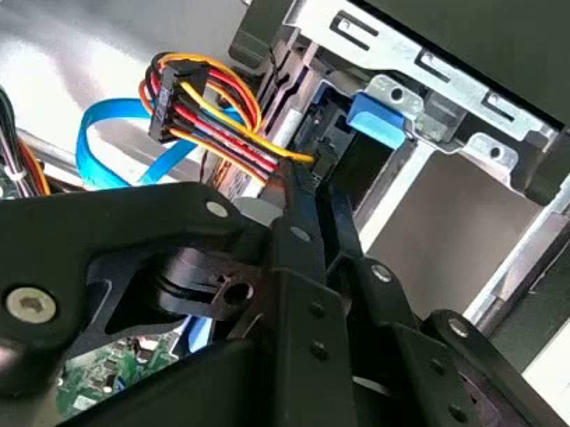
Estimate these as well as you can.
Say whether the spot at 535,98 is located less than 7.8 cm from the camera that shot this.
No
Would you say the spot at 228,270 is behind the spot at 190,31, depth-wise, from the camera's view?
No
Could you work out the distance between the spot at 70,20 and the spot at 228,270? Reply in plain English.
Just about 23.2 cm.
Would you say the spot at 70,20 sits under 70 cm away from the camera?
Yes
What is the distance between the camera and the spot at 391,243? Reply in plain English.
About 29.7 cm from the camera.
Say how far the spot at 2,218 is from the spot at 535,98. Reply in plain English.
Close to 12.9 cm.
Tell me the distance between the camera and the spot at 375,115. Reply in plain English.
It's 15.7 cm away.
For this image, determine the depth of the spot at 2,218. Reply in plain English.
The camera is 8.0 cm from the spot at 2,218.
